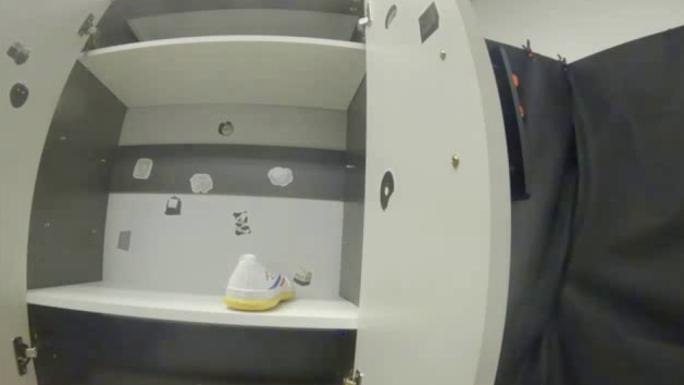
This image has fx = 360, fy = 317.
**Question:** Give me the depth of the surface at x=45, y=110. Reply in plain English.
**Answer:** It's roughly 37.0 cm from the lens.

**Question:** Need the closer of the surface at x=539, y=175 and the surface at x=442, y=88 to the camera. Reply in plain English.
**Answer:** The surface at x=442, y=88, by the look of it.

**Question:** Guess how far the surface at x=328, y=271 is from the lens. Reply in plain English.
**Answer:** The surface at x=328, y=271 sits about 71.3 cm away.

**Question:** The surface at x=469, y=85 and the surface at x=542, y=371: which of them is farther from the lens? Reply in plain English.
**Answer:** The surface at x=542, y=371 is the more distant one.

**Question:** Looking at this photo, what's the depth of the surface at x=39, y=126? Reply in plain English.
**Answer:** 36.2 cm.

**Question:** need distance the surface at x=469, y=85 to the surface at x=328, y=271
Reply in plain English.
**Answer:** Straight line: 57.7 cm.

